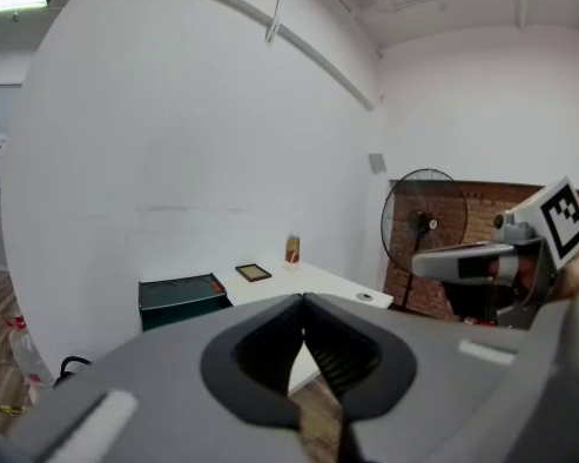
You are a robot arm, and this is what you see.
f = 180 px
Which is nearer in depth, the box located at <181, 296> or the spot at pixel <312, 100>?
box located at <181, 296>
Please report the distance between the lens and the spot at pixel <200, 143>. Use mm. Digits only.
614
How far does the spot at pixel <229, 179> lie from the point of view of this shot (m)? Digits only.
0.729
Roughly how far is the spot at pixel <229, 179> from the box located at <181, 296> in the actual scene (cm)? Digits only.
50.1
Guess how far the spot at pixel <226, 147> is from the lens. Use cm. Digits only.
68.5
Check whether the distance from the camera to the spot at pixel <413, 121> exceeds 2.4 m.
No
